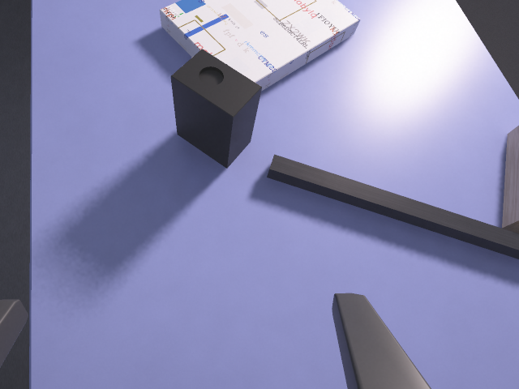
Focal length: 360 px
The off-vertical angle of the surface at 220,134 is 0 degrees.
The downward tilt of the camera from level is 64 degrees.
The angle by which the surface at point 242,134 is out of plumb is 0 degrees.
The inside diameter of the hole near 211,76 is 0.8 inches.
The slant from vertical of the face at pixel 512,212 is 0 degrees.
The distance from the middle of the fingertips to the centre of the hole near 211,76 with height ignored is 7.5 inches.
